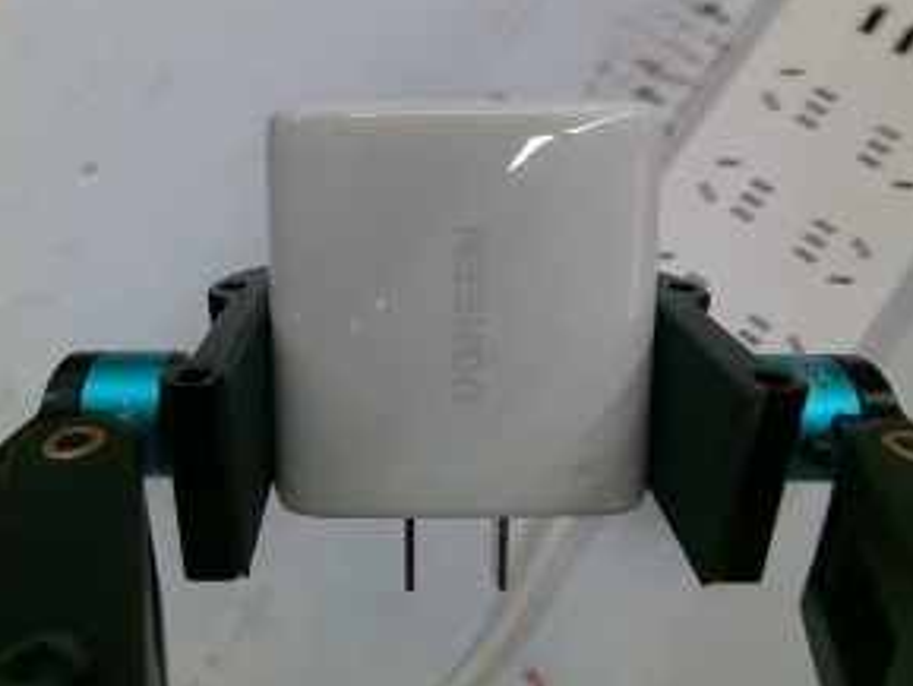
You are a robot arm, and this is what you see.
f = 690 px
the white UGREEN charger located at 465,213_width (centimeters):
5.1
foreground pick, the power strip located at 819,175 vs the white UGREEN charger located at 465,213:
white UGREEN charger
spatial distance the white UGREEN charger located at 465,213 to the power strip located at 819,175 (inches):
8.3
